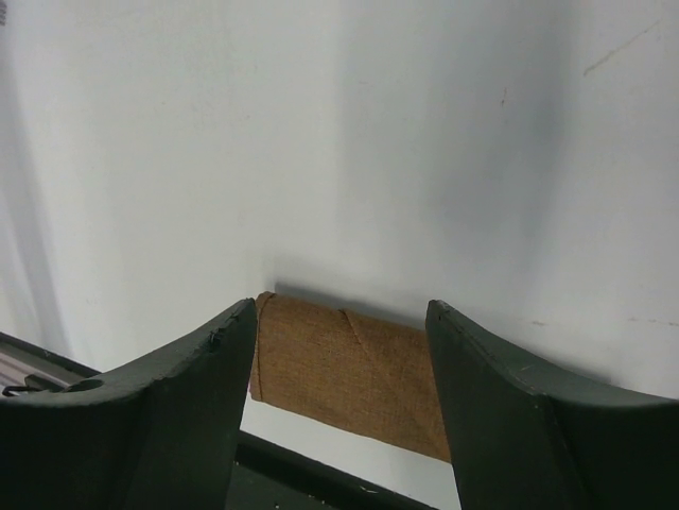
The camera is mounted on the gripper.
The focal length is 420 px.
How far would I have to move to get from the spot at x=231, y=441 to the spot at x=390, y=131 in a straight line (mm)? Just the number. 204
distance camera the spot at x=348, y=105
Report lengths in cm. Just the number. 27.1
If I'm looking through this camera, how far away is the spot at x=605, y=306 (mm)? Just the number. 228
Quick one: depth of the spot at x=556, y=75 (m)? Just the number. 0.213
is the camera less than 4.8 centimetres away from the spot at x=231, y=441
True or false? false
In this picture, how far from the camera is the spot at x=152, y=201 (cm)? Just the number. 38.6
